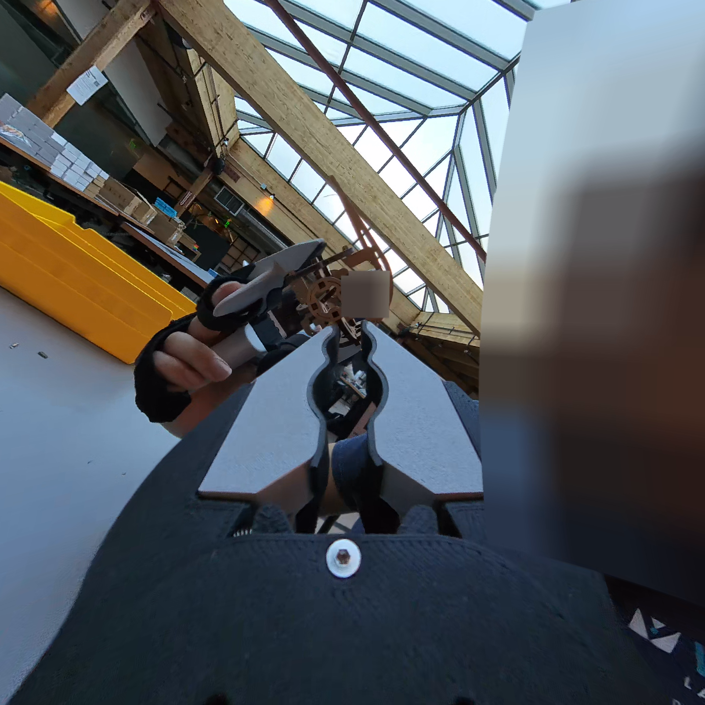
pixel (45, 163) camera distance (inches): 88.5
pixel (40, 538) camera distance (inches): 7.0
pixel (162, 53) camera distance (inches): 188.5
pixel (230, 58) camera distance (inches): 142.2
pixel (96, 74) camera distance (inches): 131.0
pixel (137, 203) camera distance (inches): 152.1
